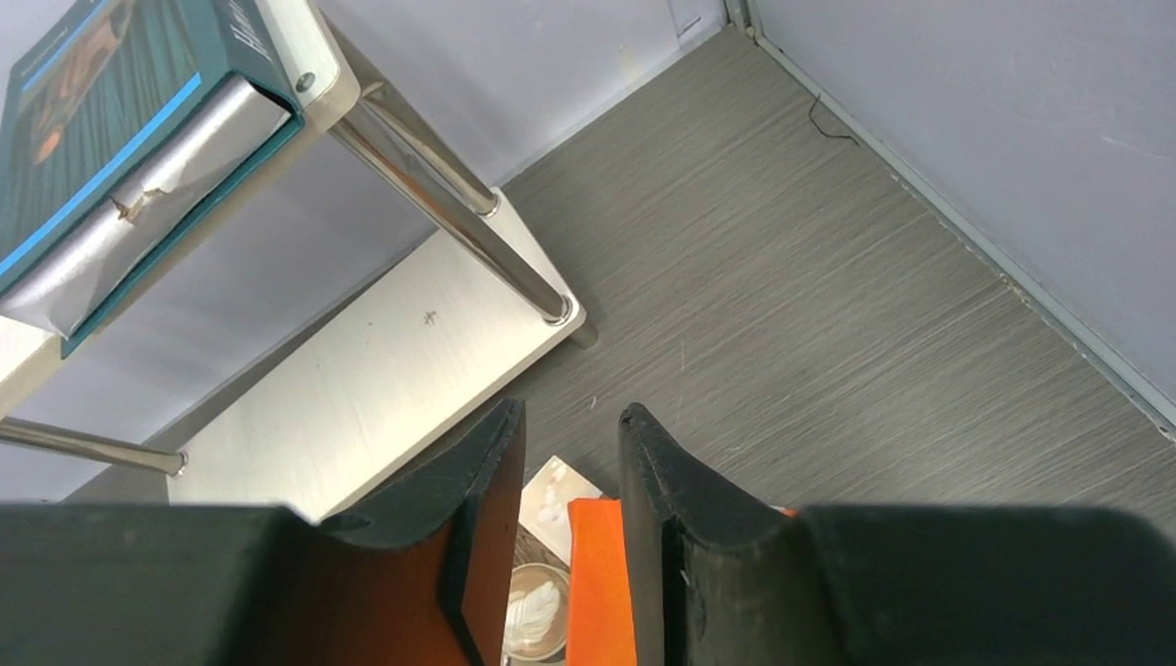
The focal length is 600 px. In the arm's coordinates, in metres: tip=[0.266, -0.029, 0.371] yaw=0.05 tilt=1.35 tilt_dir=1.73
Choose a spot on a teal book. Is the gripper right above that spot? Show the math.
Teal book: pixel (153, 110)
Spot straight below the gripper: (779, 555)
Gap right in the picture ≈ -0.189 m
Gap up in the picture ≈ 0.156 m
Picture right, in the arm's axes = (cos(yaw), sin(yaw)) = (cos(0.05), sin(0.05)) = (0.999, 0.050)
Picture up, in the arm's axes = (-sin(yaw), cos(yaw)) = (-0.050, 0.999)
Move = gap right · picture right + gap up · picture up = -0.189 · (0.999, 0.050) + 0.156 · (-0.050, 0.999) = (-0.197, 0.146) m
New position = tip + move = (0.266, -0.029) + (-0.197, 0.146) = (0.069, 0.117) m
Distance to move = √((-0.197)² + 0.146²) = 0.245 m
Lined up (within 0.02 m)? 0.245 ≥ 0.02, so no
